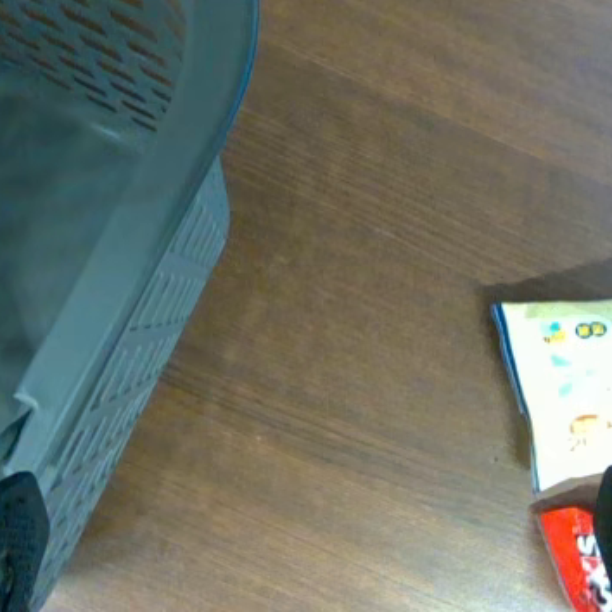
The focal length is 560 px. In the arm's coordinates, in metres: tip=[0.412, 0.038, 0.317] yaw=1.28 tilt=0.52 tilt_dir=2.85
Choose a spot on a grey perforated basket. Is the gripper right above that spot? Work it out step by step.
Grey perforated basket: pixel (2, 118)
Where the gripper would land: (322, 375)
Error right in the picture ≈ -0.233 m
Error up in the picture ≈ 0.183 m
Picture right, in the arm's axes = (cos(yaw), sin(yaw)) = (cos(1.28), sin(1.28)) = (0.287, 0.958)
Picture up, in the arm's axes = (-sin(yaw), cos(yaw)) = (-0.958, 0.287)
Move = error right · picture right + error up · picture up = -0.233 · (0.287, 0.958) + 0.183 · (-0.958, 0.287) = (-0.242, -0.171) m
Target = tip + move = (0.412, 0.038) + (-0.242, -0.171) = (0.170, -0.133) m
Length of the move = √((-0.242)² + (-0.171)²) = 0.296 m
Lined up (within 0.02 m)? 0.296 ≥ 0.02, so no
